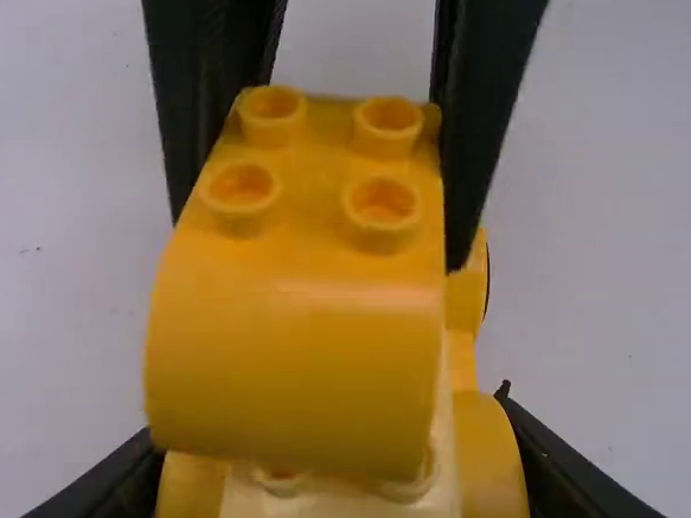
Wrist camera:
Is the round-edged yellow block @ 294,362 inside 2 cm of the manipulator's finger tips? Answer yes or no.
No.

